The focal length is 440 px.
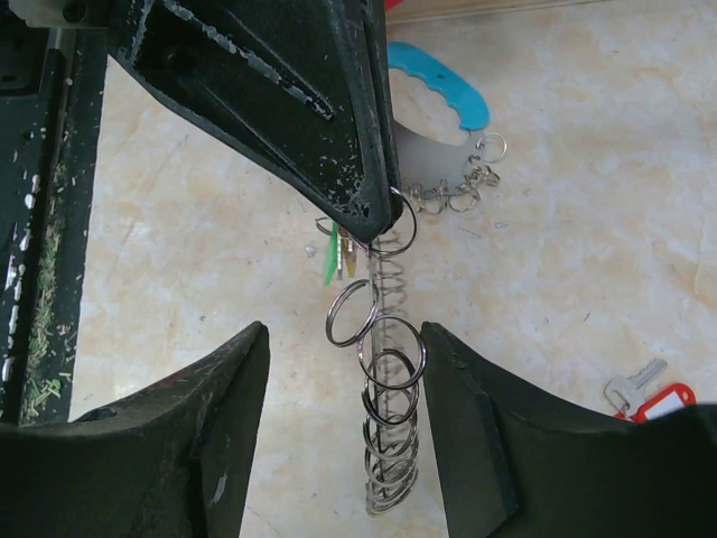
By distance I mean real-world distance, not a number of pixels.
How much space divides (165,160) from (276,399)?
20.5 centimetres

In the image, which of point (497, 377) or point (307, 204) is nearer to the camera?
point (497, 377)

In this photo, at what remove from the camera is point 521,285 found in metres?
0.32

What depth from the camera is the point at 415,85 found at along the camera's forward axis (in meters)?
0.38

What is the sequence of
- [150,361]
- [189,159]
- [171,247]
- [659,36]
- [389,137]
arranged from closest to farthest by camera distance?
[389,137], [150,361], [171,247], [189,159], [659,36]

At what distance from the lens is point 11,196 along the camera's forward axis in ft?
1.08

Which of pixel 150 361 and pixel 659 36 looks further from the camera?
pixel 659 36

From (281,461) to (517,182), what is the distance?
0.885 ft

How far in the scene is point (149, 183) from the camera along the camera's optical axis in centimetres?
33.8

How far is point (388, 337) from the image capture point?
0.30 m

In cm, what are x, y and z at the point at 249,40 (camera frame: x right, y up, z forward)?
(-2.7, 5.8, 10.9)

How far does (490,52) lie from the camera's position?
0.39 metres

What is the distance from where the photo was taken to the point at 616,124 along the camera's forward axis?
37.1 cm

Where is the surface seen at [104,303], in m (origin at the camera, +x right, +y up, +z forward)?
(-0.178, -0.021, 0.307)

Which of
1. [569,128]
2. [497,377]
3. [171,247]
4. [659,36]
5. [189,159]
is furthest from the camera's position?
[659,36]

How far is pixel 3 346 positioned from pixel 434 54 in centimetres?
40.2

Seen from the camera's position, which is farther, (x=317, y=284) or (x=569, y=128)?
(x=569, y=128)

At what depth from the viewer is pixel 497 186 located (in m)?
0.35

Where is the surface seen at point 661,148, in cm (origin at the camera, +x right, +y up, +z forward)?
(25.5, 10.4, 36.5)

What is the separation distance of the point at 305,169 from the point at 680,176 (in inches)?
14.52

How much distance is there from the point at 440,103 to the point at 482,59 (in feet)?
0.21

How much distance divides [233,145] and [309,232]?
20.9 cm

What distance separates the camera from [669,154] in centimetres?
36.4
